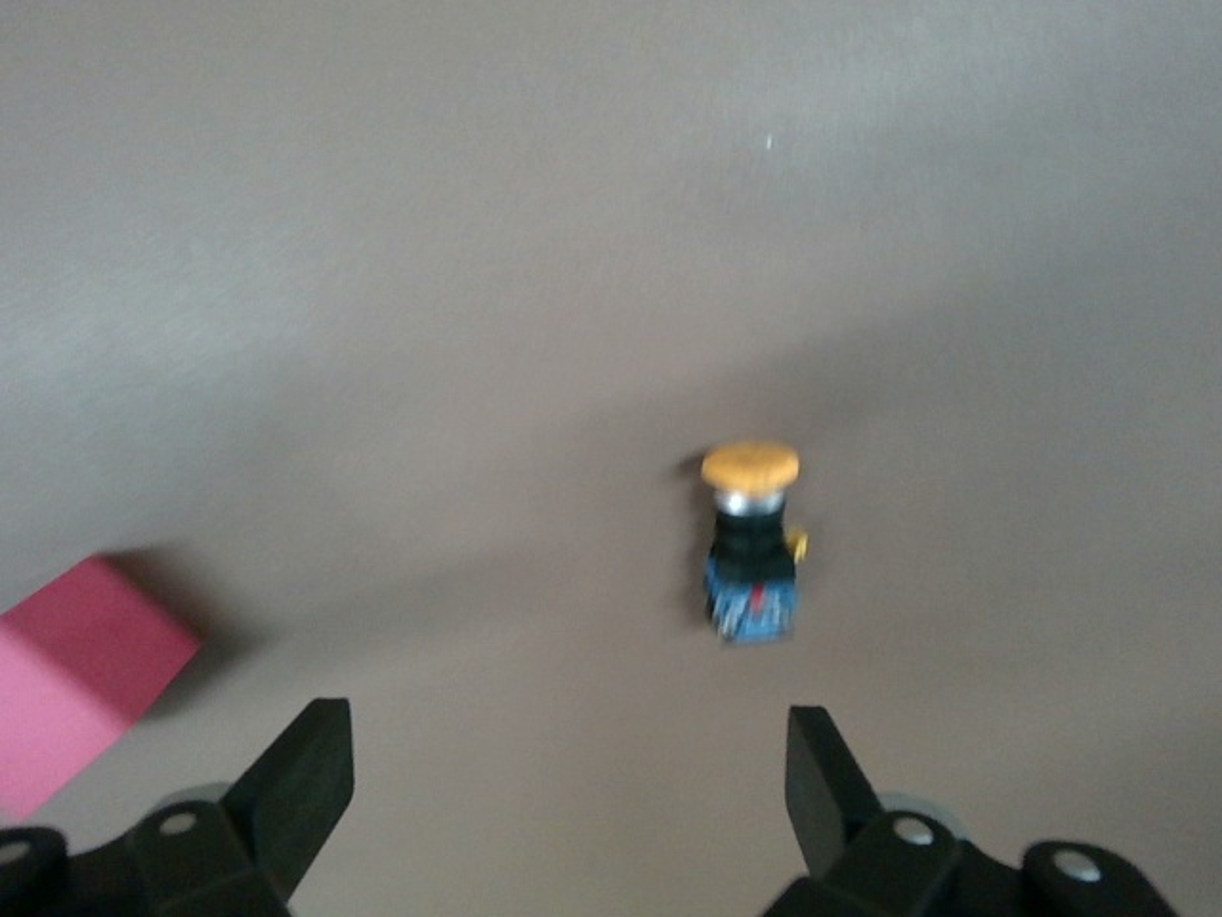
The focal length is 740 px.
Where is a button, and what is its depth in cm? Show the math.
Pixel: (749, 545)
Edges: (753, 441), (756, 640)
Size in pixels = √((756 - 753)² + (640 - 441)²) = 199 px
Actual size ≈ 8.5 cm
Depth = focal length · actual size / size in pixels = 740 · 8.5 / 199 = 31.6 cm
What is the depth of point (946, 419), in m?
0.33
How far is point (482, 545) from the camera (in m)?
0.32
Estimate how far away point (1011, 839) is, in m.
0.40
